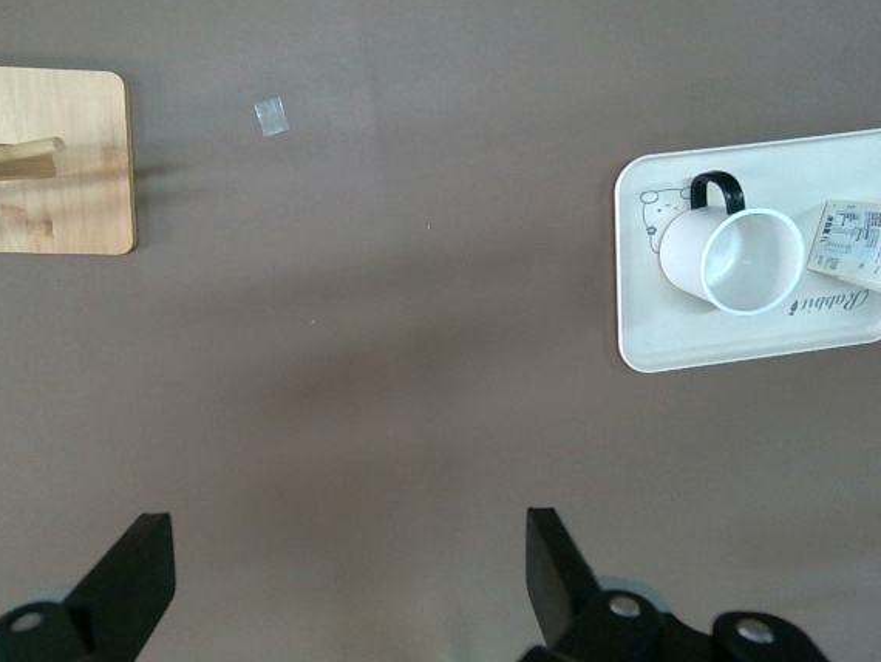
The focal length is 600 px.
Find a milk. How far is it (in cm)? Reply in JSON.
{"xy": [846, 242], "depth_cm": 60.6}
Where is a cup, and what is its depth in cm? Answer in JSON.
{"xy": [734, 252], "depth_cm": 59.7}
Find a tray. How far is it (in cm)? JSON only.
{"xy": [665, 337], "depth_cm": 61.4}
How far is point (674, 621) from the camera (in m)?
0.11
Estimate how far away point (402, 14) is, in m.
0.53
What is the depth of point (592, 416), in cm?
62.8
